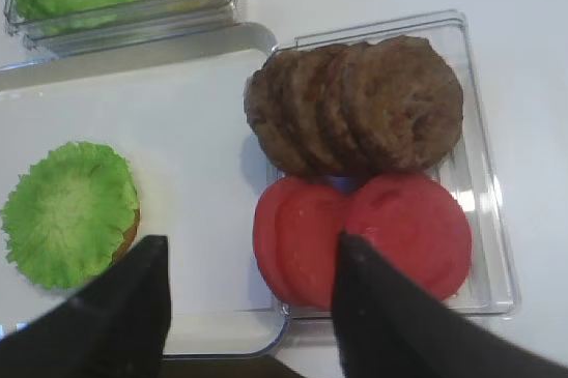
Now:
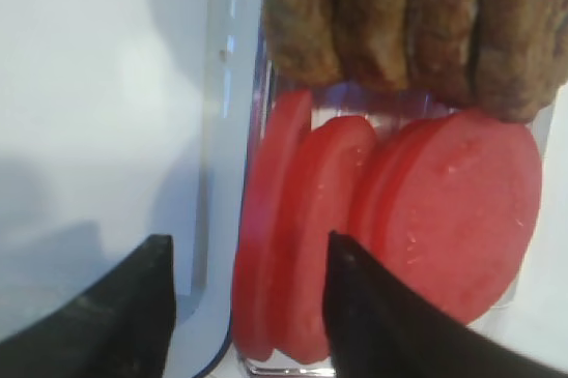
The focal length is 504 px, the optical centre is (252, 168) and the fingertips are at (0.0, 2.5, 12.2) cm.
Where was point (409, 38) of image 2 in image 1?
[327, 143]
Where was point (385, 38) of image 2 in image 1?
[315, 145]
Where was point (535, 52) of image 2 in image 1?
[382, 134]
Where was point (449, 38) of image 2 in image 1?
[337, 137]
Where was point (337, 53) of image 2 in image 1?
[301, 157]
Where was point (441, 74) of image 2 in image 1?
[347, 154]
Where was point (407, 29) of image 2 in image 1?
[324, 139]
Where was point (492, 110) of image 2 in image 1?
[385, 166]
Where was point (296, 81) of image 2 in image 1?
[285, 171]
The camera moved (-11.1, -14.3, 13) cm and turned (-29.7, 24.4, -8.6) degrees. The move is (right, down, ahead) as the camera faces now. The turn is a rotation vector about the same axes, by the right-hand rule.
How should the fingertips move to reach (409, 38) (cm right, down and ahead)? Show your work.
Same point in image 1: (327, 143)
Lens distortion: small
Without the rotation = (327, 143) rotated by (29.7, -24.4, 8.6) degrees = (124, -166)
Disparity in x = 124 - 409 = -285 px
Pixels from centre = 124 - 252 = -128 px
Depth = (focal length * move right - pixels from centre * move ahead) / disparity = (504 * (-11.1) - (-128) * 13) / (-285) = (-5594.4 - (-1664)) / (-285) = -3930.4 / (-285) = 13.8 cm
Right of the camera = (x - centre x) * depth / focal length = (409 - 252) * 13.8 / 504 = 4.3 cm
Down from the camera = (y - centre y) * depth / focal length = (38 - 168) * 13.8 / 504 = -3.6 cm
Offset = (right, down, depth) - fingertips = (4.3, -3.6, 13.8) - (0.0, 2.5, 12.2) = (4.3, -6.1, 1.6) cm
Would closing now pinch that exact spot? no
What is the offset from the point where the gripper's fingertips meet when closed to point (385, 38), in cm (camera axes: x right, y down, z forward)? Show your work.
Same point in image 1: (315, 145)
Lens distortion: small
Without the rotation = (315, 145) rotated by (29.7, -24.4, 8.6) degrees = (109, -168)
Disparity in x = 109 - 385 = -276 px
Pixels from centre = 109 - 252 = -143 px
Depth = (focal length * move right - pixels from centre * move ahead) / disparity = (504 * (-11.1) - (-143) * 13) / (-276) = (-5594.4 - (-1859)) / (-276) = -3735.4 / (-276) = 13.5 cm
Right of the camera = (x - centre x) * depth / focal length = (385 - 252) * 13.5 / 504 = 3.6 cm
Down from the camera = (y - centre y) * depth / focal length = (38 - 168) * 13.5 / 504 = -3.5 cm
Offset = (right, down, depth) - fingertips = (3.6, -3.5, 13.5) - (0.0, 2.5, 12.2) = (3.6, -6.0, 1.3) cm
Would closing now pinch that exact spot? no
